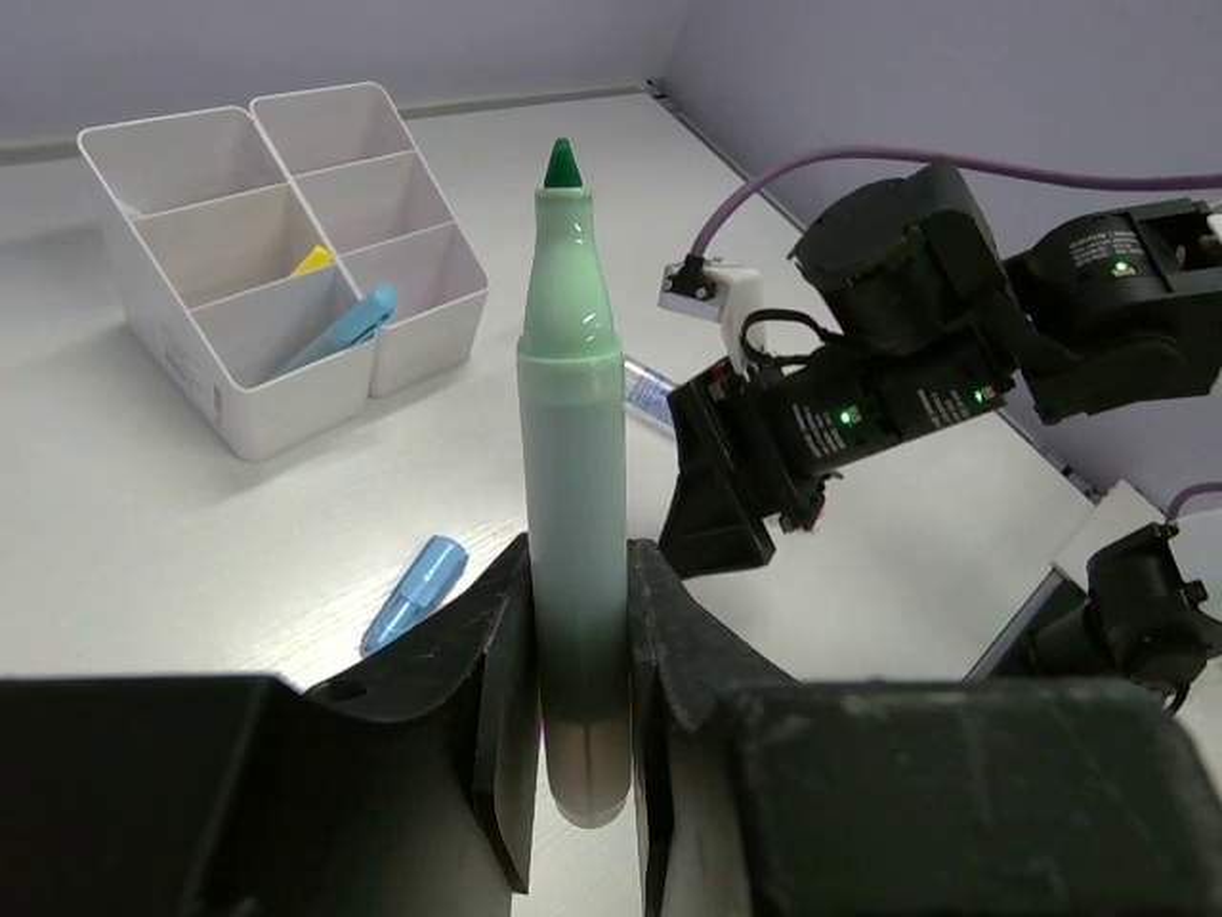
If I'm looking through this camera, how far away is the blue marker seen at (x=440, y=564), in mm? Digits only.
444
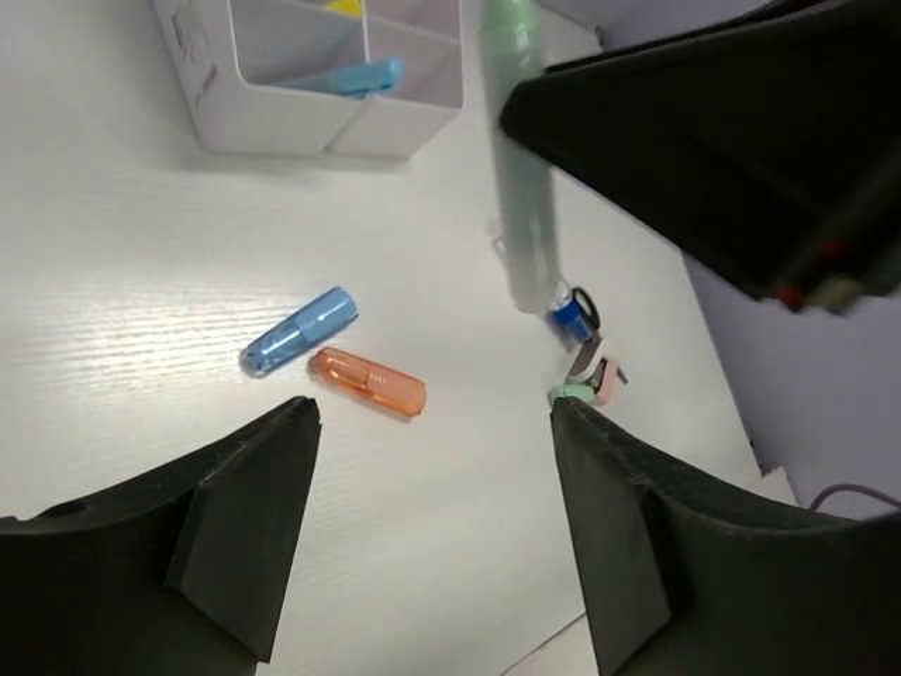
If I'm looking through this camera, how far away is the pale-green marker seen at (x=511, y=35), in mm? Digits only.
124
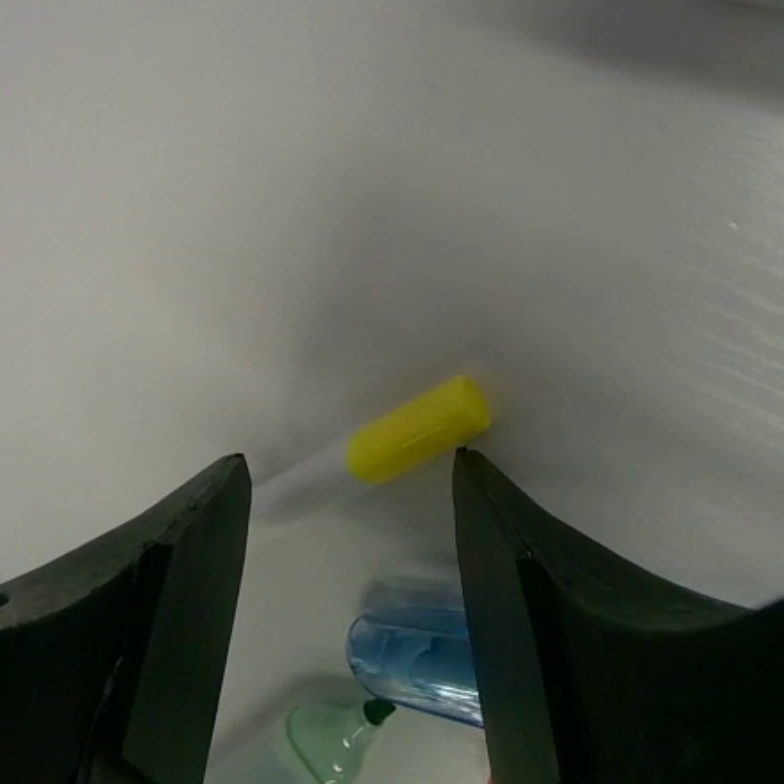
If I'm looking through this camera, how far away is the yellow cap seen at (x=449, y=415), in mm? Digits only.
146
